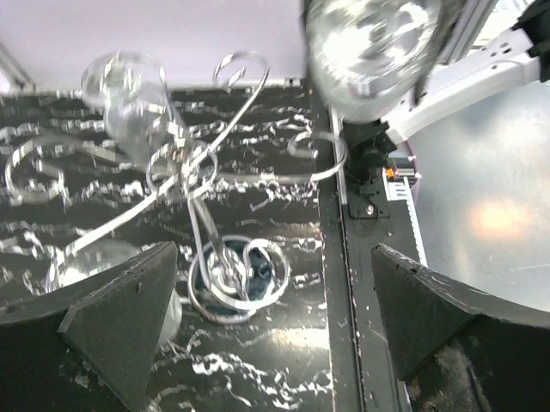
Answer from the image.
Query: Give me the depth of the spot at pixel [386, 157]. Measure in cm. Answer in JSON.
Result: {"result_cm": 53.7}
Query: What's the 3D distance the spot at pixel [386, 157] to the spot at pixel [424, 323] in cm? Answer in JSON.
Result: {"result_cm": 47.4}
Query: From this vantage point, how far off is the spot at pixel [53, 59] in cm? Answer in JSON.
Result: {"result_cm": 76.5}
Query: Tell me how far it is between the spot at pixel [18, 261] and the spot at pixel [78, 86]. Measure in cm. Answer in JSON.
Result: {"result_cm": 42.6}
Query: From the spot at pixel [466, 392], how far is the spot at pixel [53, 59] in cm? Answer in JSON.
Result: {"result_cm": 96.7}
